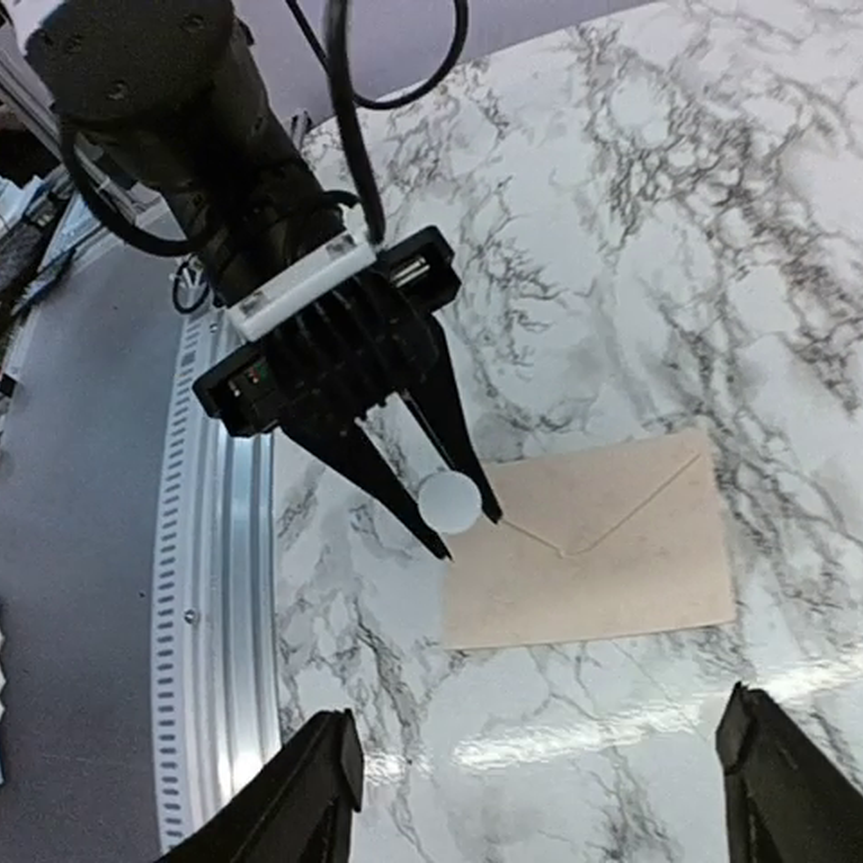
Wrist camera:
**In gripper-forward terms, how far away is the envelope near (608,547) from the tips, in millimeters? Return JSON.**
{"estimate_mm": 209}

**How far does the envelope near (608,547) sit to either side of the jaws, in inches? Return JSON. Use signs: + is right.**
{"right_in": 1.9}

